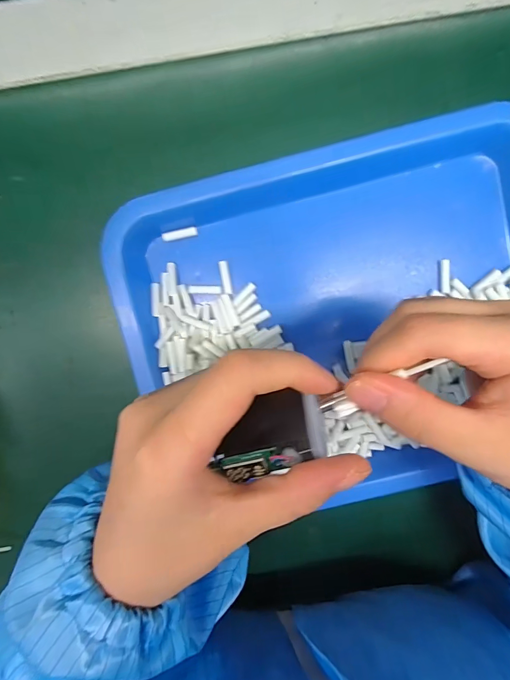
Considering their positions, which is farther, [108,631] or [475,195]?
[475,195]

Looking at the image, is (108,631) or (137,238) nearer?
(108,631)

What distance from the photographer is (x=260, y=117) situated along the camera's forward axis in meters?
0.27

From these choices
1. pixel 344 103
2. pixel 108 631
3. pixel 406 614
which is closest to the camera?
pixel 108 631

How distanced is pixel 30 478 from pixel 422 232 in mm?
337

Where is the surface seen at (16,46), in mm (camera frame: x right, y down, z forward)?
(-153, -189, 248)

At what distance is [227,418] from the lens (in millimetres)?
123

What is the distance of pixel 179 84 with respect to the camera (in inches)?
9.89

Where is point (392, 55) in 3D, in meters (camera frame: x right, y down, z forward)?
(0.088, -0.182, 0.246)

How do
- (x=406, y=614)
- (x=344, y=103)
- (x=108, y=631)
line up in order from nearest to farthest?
(x=108, y=631) → (x=406, y=614) → (x=344, y=103)

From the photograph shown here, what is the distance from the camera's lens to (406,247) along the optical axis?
0.26m

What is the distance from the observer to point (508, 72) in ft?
0.84

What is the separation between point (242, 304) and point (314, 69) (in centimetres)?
16.0

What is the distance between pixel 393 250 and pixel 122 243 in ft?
0.58

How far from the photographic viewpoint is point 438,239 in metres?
0.26

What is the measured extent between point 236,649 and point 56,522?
13.1 cm

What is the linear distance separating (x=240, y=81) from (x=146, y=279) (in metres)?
0.14

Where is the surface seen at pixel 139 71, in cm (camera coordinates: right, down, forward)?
(-7.5, -17.5, 25.1)

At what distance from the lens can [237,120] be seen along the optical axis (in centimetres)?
26.5

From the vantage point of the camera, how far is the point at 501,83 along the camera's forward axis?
0.846 ft

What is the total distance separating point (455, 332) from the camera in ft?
0.46
